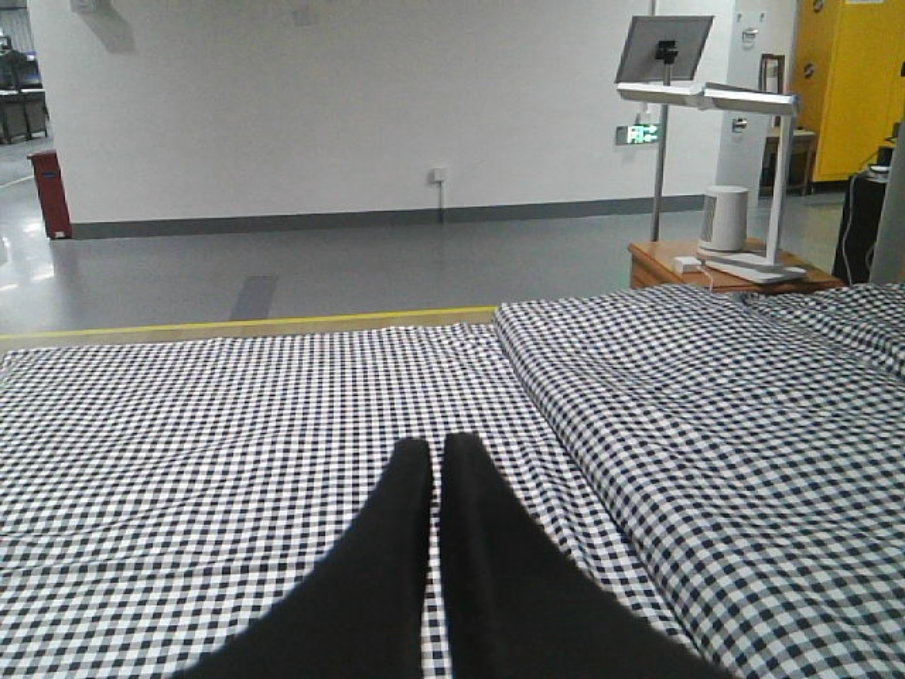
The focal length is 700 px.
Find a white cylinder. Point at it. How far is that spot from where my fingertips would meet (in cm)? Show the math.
Where the fingertips would meet: at (440, 485), depth: about 12.0 cm
White cylinder: at (724, 232), depth: about 197.3 cm
Forward = object depth - fingertip depth = 197.3 - 12.0 = 185.3 cm
Right of the fingertips: about 80.1 cm
Down from the fingertips: about -25.0 cm
Straight-line distance = sqrt(forward^2 + right^2 + down^2) = sqrt(185.3^2 + 80.1^2 + (-25.0)^2) = 203.4 cm
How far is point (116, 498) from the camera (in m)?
0.947
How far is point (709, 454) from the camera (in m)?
0.874
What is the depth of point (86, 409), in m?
1.204
